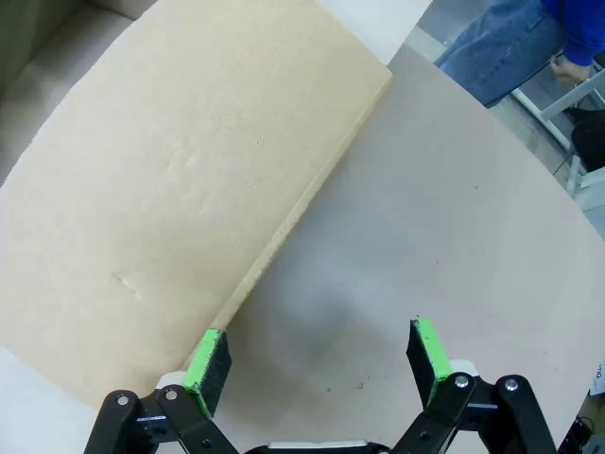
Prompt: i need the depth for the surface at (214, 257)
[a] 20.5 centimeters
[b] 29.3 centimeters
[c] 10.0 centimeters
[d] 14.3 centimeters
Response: d

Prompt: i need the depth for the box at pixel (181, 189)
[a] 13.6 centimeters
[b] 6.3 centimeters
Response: a

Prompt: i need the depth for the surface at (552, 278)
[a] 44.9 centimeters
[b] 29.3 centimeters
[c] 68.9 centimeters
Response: b

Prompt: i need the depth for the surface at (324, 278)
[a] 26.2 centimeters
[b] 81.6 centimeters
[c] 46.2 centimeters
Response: a

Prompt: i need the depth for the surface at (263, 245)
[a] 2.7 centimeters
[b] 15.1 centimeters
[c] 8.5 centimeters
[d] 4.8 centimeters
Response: b

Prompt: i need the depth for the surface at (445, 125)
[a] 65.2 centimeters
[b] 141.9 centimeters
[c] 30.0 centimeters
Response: c

